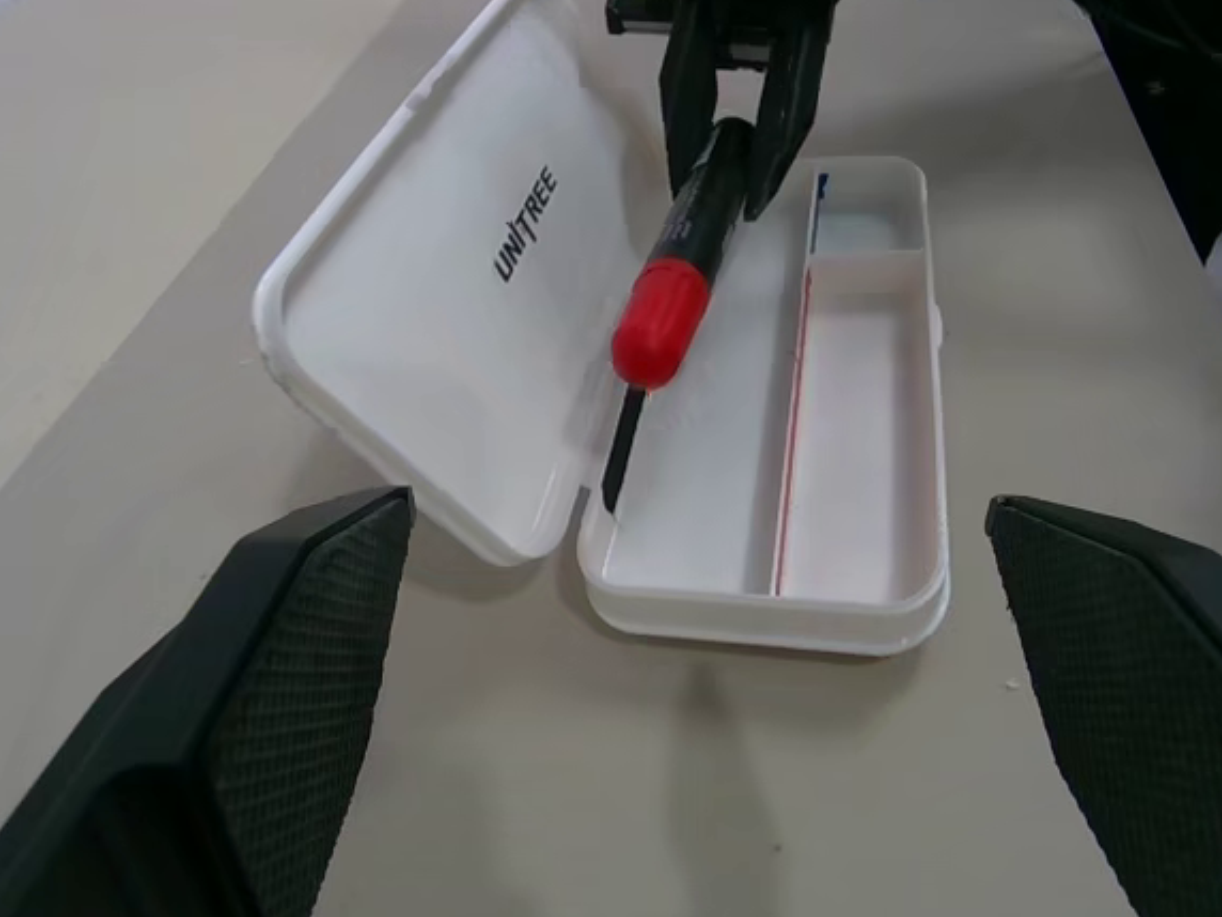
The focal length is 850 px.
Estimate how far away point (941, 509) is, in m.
0.209
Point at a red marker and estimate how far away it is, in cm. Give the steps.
Position in the image: (669, 302)
Endpoints: (632, 295), (698, 325)
Size in the image = √((698 − 632)² + (325 − 295)²) = 72 px
Actual size ≈ 1.8 cm
Depth = focal length × actual size ÷ size in the image = 850 × 1.8 ÷ 72 = 21.2 cm
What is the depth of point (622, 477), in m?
0.236
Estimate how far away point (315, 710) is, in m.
0.074
